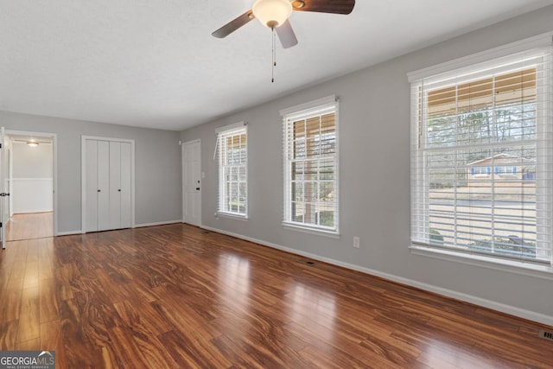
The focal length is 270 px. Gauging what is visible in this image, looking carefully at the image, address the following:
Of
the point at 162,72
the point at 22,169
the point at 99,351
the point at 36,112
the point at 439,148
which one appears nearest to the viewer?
the point at 99,351

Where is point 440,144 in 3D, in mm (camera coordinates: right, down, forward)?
(1669, -405, 2707)

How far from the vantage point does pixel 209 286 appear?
291 cm

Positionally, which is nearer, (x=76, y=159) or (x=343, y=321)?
(x=343, y=321)

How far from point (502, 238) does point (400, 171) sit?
1.06 meters

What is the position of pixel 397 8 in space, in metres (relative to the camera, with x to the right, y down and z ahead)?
(0.97, -1.41, 2.13)

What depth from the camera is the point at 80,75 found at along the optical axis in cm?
339

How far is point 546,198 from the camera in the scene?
2.14m

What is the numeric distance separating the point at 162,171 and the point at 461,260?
6665 mm

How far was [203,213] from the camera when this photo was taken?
6410 millimetres

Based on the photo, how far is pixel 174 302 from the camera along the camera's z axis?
251 cm

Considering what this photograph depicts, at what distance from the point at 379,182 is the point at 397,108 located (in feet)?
2.81

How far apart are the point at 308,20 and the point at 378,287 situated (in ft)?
8.89

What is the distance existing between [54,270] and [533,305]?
510 cm

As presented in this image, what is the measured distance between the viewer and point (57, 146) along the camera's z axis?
18.2 feet

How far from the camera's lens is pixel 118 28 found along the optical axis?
235cm

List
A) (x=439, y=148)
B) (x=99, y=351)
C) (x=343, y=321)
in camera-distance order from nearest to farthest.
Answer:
(x=99, y=351) < (x=343, y=321) < (x=439, y=148)

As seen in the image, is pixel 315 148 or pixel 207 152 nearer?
pixel 315 148

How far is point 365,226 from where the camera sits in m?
3.27

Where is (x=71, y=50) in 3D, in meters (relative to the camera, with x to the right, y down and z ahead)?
(-2.12, -1.38, 2.74)

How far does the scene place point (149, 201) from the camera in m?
6.83

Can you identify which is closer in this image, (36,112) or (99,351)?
(99,351)

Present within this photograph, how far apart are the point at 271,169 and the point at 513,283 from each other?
10.8 ft
